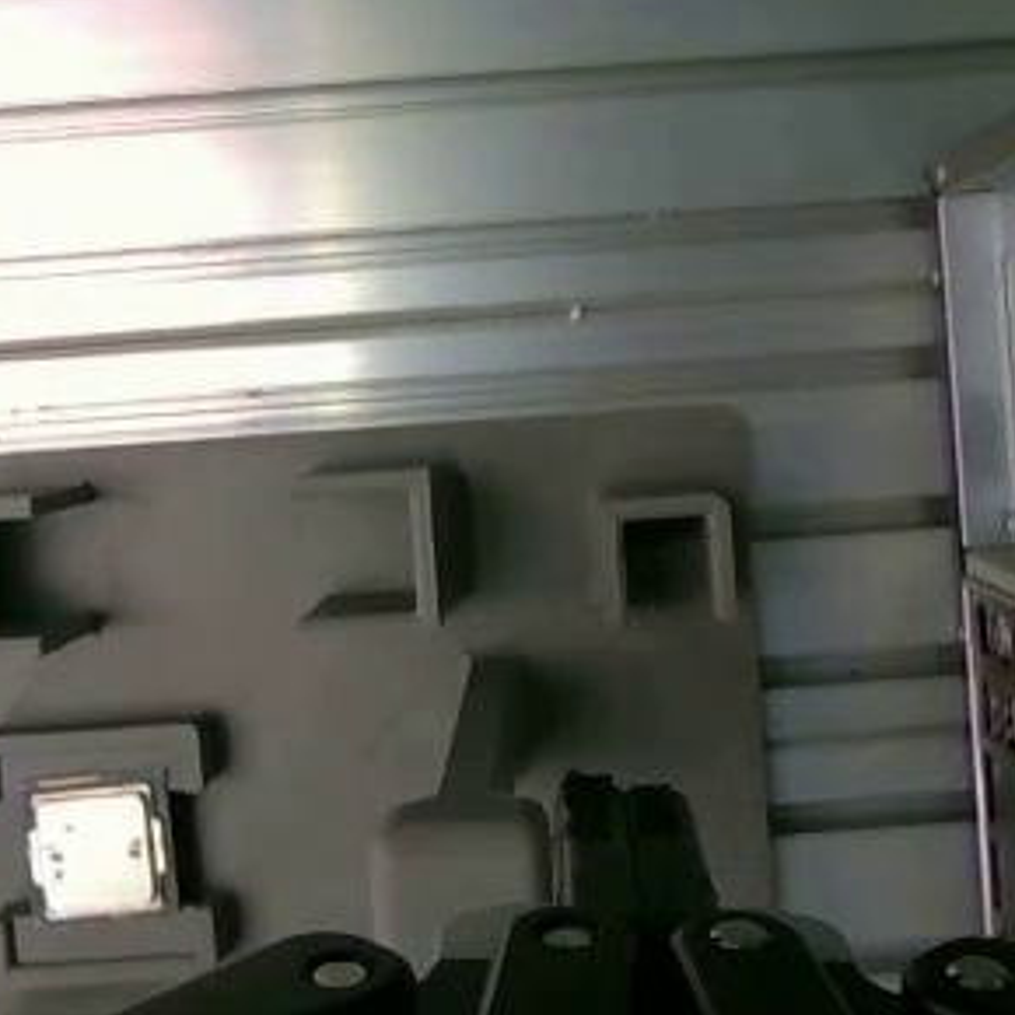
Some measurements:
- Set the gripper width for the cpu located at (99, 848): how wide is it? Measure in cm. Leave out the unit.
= 3.5
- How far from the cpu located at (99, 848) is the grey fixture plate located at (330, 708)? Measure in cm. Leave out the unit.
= 6.7
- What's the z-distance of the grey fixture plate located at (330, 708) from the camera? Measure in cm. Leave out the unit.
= 36.1
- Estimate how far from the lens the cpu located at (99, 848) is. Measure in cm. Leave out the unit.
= 34.9
